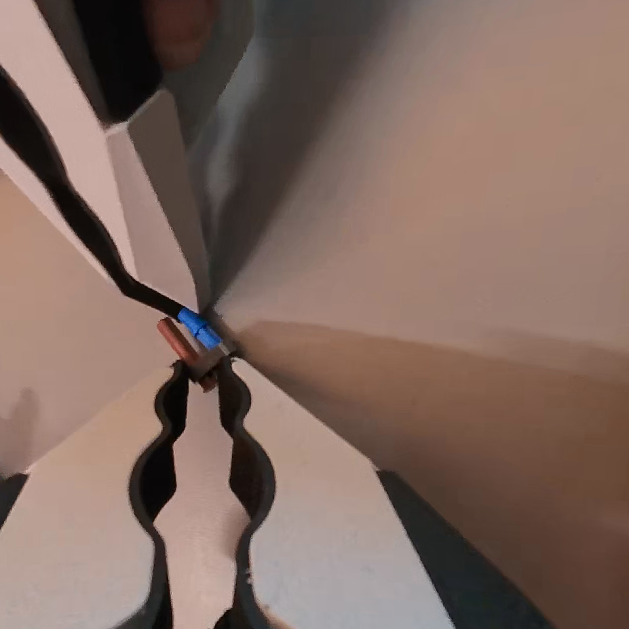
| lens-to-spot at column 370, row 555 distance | 7.6 cm. |
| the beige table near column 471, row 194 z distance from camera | 14.3 cm. |
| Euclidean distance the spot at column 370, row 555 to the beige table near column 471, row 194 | 9.3 cm. |
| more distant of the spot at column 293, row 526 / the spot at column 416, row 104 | The spot at column 416, row 104. |
